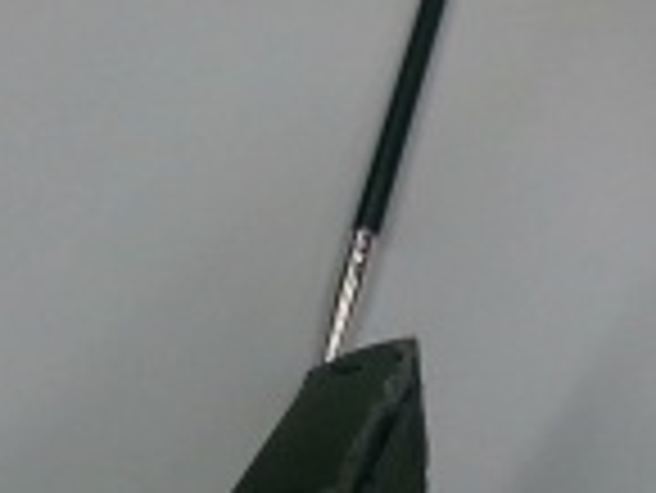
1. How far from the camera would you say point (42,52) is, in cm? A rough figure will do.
25 cm
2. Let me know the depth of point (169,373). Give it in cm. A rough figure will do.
20 cm
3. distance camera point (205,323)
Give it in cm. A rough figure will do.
20 cm
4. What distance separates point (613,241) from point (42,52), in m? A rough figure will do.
0.14 m
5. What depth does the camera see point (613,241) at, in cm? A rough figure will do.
20 cm
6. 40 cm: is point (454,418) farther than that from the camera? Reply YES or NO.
NO
